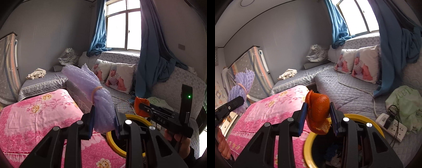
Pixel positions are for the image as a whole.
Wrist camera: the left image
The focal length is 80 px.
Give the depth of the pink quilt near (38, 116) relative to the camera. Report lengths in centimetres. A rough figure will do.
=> Around 31 cm.
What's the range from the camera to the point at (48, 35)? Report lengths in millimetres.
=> Around 1372 mm.
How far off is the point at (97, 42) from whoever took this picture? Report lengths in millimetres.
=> Roughly 1714 mm.
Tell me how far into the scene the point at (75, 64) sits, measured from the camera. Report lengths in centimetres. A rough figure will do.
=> Its depth is about 203 cm.
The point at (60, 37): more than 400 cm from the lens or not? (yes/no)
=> No.
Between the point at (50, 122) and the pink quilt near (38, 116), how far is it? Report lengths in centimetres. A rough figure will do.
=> Around 11 cm.
